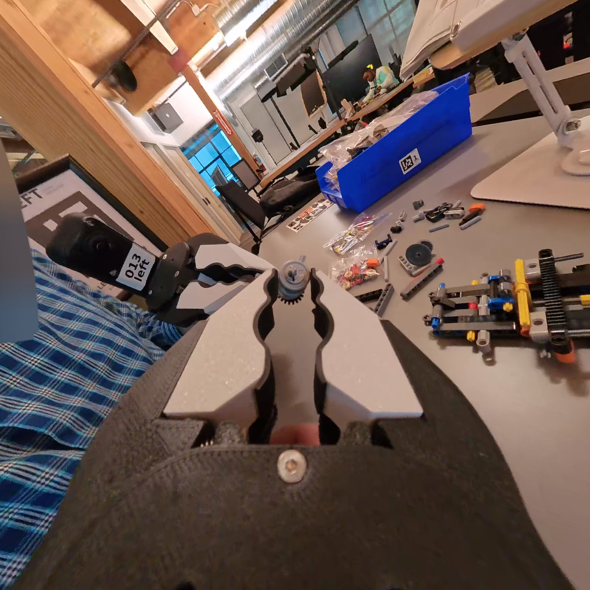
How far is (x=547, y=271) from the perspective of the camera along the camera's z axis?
186mm

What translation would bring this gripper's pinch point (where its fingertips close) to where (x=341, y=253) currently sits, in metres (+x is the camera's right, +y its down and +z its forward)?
(0.082, -0.057, 0.284)

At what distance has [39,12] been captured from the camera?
2.704 meters

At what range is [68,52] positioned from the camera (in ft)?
10.736

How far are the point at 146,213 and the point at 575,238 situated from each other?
34.87 inches

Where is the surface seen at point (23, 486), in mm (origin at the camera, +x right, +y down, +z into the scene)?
(-147, 104, 134)

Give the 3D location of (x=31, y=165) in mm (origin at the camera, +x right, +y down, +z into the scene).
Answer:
(-3454, -1696, 3241)

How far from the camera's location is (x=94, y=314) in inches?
11.37

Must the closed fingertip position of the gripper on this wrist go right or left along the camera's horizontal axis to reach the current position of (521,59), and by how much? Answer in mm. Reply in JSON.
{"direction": "right", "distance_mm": 231}

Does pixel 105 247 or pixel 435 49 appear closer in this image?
pixel 105 247

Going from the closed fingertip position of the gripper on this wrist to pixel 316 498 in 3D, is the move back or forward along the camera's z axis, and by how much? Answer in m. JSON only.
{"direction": "back", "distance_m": 0.107}

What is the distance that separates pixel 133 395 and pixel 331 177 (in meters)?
0.664

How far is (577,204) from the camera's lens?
8.99 inches

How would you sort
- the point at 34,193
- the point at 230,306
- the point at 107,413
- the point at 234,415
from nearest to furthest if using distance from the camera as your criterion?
1. the point at 234,415
2. the point at 230,306
3. the point at 107,413
4. the point at 34,193

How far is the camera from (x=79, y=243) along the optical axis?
0.194 metres

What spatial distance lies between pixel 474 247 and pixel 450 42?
0.240 meters

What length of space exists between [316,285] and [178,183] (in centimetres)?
570.5

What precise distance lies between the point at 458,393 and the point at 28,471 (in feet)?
0.716

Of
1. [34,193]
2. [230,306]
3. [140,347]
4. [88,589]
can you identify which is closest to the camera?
[88,589]

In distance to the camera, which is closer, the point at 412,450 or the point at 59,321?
the point at 412,450

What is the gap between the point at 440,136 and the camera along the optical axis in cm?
48.5

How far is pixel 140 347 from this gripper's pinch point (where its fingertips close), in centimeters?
24.7

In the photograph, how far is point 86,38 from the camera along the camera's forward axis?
3.290m

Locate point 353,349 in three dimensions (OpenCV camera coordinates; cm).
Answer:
(1.9, 1.8, 8.1)

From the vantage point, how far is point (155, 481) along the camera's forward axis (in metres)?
0.047

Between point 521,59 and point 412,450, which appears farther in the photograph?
point 521,59
